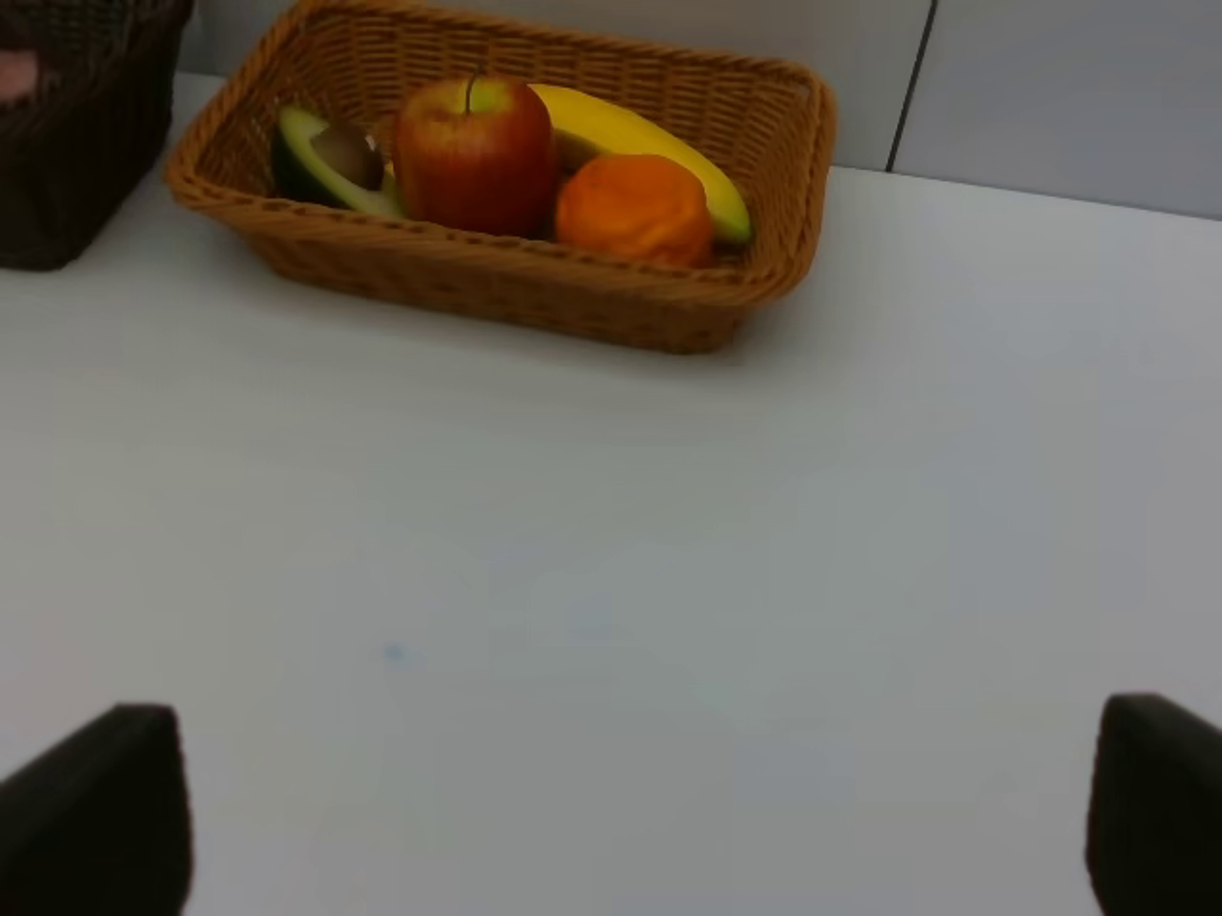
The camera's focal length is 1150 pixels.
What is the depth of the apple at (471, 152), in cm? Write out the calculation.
Actual size: about 7.6 cm
Edge pixels: (396, 146), (556, 159)
Apparent size = sqrt((556 - 396)^2 + (159 - 146)^2) = 161 px
Distance = focal length * actual size / apparent size = 1150 * 7.6 / 161 = 54.3 cm
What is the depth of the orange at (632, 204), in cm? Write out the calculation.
Actual size: about 7.0 cm
Edge pixels: (561, 192), (710, 218)
Apparent size = sqrt((710 - 561)^2 + (218 - 192)^2) = 151 px
Distance = focal length * actual size / apparent size = 1150 * 7.0 / 151 = 53.3 cm
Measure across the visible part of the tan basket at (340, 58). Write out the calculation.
Actual size: about 29.3 cm
Edge pixels: (195, 122), (819, 221)
Apparent size = sqrt((819 - 195)^2 + (221 - 122)^2) = 632 px
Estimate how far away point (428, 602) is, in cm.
45.4
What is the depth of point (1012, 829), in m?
0.403
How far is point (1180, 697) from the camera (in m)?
0.444
